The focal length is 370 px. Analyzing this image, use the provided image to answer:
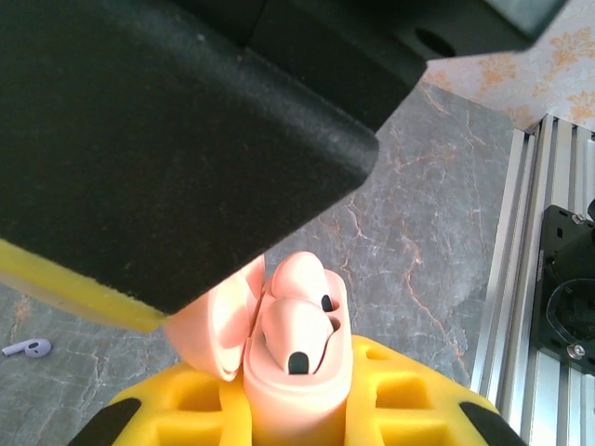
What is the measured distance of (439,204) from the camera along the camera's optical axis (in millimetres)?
430

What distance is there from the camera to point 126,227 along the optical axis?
0.044 metres

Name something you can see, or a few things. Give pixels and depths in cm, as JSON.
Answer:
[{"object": "small pink case", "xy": [296, 367], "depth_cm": 6.2}]

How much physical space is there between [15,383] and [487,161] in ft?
1.819

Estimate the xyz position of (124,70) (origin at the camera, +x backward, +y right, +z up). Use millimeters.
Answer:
(-37, -17, 16)

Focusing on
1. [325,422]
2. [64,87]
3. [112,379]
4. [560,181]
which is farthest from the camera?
[560,181]

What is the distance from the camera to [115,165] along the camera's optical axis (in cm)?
4.1

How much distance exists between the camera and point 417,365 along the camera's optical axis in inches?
2.87

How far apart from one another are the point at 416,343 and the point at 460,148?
29.6 cm

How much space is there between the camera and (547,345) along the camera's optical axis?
1.105 feet

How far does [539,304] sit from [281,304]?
15.46 inches

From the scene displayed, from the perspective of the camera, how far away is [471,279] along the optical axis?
37.6cm

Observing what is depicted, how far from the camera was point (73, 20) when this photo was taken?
0.035 meters

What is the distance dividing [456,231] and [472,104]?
0.267m

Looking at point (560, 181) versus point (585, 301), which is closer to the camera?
point (585, 301)

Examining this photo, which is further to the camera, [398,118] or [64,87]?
[398,118]

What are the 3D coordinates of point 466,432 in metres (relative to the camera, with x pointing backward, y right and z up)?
(-0.054, 0.026, -0.031)

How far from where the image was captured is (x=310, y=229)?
382 mm
